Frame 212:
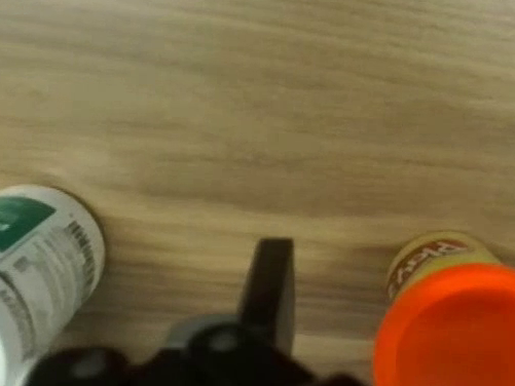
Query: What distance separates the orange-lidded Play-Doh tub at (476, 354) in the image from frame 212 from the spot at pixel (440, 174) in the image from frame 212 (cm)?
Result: 6.3 centimeters
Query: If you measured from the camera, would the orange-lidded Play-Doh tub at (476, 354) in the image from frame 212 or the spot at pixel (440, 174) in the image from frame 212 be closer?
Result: The orange-lidded Play-Doh tub at (476, 354) in the image from frame 212
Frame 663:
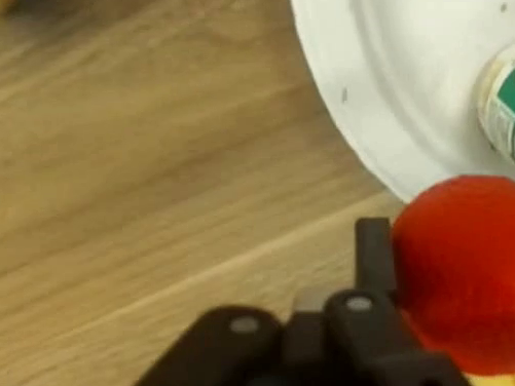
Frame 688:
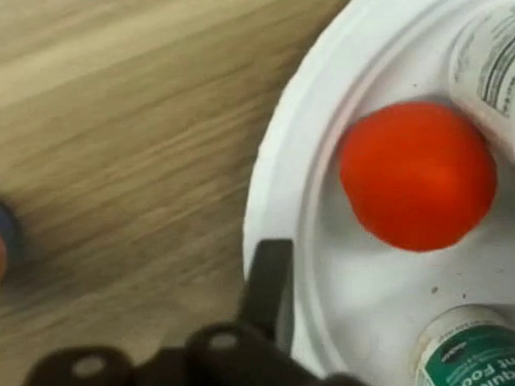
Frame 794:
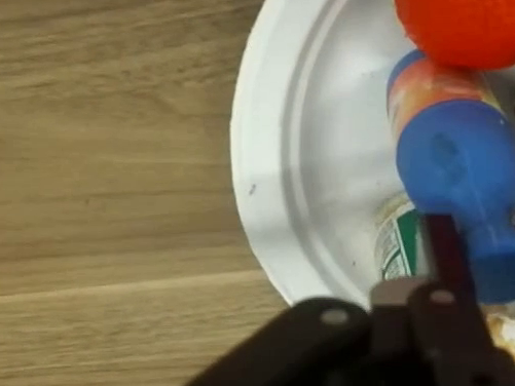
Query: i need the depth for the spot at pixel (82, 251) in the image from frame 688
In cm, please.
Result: 24.7 centimeters
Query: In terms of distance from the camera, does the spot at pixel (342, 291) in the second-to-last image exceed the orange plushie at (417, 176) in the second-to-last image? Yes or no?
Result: Yes
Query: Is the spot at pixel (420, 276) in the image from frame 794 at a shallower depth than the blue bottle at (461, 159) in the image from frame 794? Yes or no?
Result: Yes
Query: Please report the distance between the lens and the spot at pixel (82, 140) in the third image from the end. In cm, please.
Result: 24.2 centimeters
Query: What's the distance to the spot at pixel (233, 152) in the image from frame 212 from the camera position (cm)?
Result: 22.9 centimeters
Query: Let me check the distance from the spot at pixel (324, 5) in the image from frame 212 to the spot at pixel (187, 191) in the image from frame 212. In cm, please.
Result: 6.9 centimeters
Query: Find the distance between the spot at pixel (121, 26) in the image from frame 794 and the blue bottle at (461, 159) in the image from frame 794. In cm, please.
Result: 12.3 centimeters
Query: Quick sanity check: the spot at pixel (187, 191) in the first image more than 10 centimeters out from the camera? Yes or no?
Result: Yes
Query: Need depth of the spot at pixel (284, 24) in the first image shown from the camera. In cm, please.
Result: 21.8 centimeters
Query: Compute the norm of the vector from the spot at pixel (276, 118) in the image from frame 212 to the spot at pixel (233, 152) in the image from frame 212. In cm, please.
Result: 1.7 centimeters
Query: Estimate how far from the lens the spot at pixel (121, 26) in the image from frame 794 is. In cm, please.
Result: 24.4 centimeters
